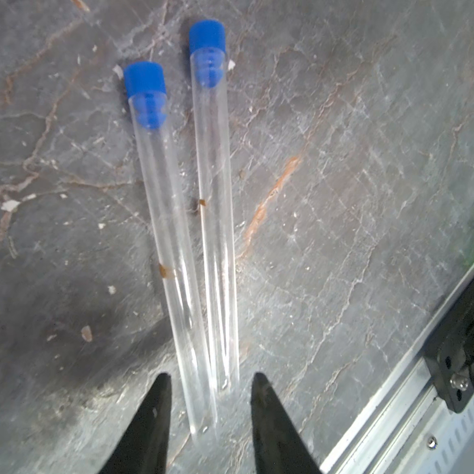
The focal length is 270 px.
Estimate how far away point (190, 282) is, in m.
0.128
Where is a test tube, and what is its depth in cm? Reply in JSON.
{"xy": [206, 32], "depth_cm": 11.5}
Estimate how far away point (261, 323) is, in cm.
14.6
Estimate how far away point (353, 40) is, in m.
0.159
